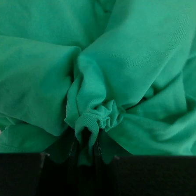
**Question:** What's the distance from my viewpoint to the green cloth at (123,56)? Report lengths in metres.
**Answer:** Approximately 0.135 metres.

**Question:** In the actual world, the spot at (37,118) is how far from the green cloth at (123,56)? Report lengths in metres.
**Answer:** approx 0.082 metres

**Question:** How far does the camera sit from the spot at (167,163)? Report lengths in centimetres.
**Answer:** About 3.3 centimetres from the camera.

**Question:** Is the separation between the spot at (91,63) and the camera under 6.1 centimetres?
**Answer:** No.

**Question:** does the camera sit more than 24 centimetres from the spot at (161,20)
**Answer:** No.

